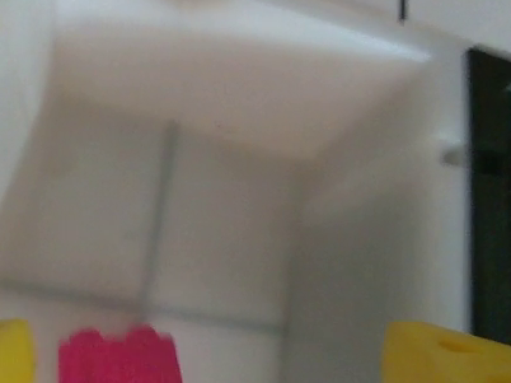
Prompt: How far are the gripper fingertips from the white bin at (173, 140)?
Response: I'd put it at 103 mm.

